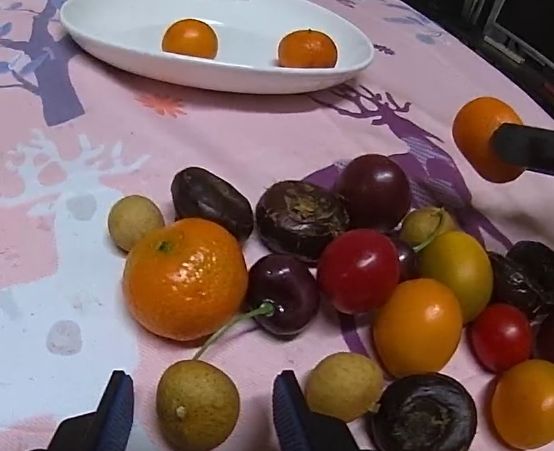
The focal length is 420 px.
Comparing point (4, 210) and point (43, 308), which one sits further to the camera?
point (4, 210)

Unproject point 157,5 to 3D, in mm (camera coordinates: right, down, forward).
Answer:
(-105, -219, 358)

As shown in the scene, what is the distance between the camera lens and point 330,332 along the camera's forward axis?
0.161 meters

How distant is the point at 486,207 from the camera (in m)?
0.259

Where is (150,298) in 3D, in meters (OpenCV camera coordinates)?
(-0.039, 0.022, 0.125)

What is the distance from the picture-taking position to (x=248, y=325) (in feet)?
0.504

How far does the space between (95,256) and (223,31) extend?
0.275 metres

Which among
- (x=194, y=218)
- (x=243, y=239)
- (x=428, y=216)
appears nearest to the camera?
(x=194, y=218)

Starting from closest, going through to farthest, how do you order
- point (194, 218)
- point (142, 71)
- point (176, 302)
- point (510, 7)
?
point (176, 302) → point (194, 218) → point (142, 71) → point (510, 7)

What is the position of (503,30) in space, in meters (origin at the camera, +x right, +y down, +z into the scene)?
(0.888, -0.757, 1.312)

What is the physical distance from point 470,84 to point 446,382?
40.2 cm

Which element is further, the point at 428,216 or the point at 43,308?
the point at 428,216

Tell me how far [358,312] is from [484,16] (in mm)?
1674

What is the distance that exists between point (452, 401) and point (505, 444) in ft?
0.176

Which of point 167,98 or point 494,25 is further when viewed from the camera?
point 494,25

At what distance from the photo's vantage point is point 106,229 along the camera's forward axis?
0.166 meters

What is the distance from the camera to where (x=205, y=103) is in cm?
25.3

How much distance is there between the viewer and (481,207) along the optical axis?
25.8 centimetres

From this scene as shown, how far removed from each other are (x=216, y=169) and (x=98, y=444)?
15.4 cm

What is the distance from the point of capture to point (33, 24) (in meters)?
0.304

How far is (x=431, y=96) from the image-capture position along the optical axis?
366 millimetres

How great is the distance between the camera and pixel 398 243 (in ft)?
0.565

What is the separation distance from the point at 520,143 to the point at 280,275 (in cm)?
12.7
